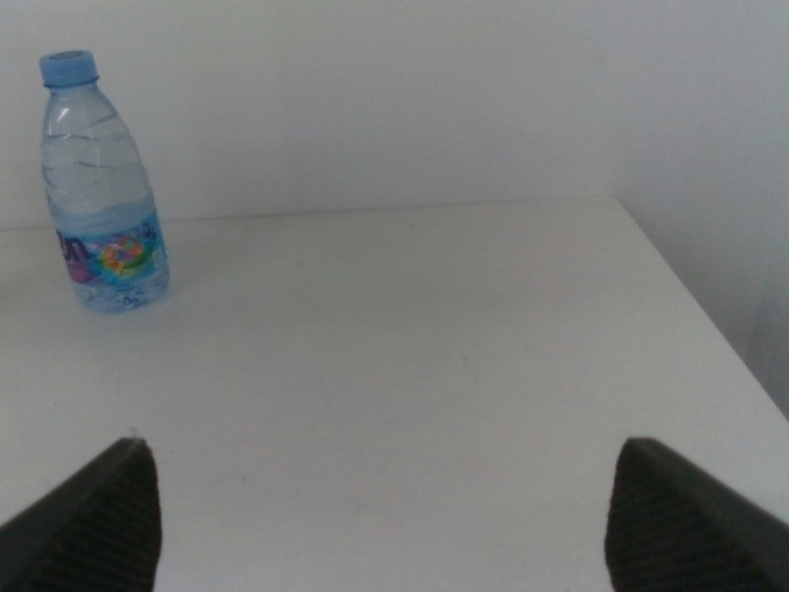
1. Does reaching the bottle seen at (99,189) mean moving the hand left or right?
Left
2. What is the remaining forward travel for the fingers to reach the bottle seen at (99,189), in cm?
36.8 cm
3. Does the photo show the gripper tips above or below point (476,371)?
Below
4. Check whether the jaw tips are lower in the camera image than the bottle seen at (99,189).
Yes
